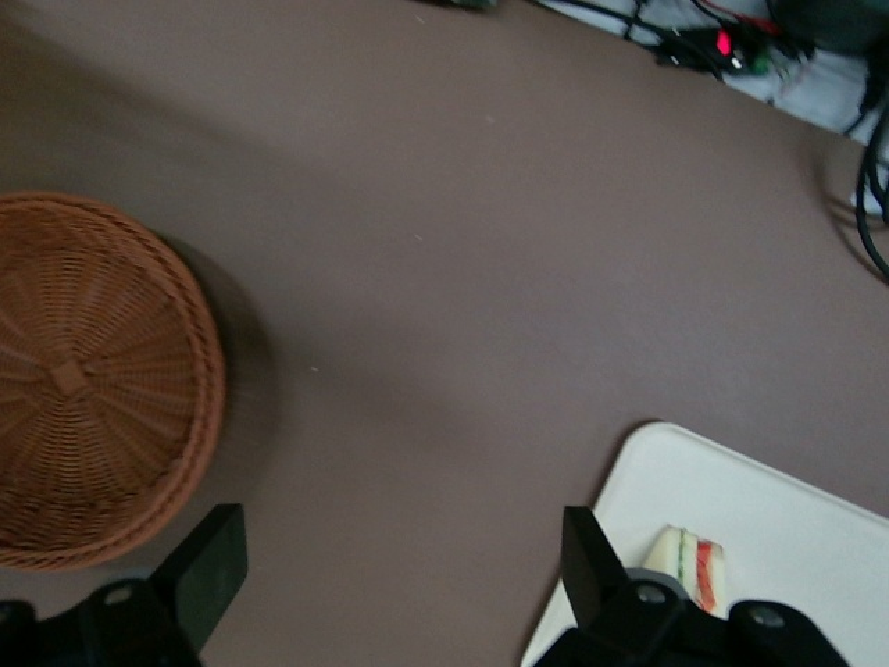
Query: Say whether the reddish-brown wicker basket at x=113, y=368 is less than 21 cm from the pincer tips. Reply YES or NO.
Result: NO.
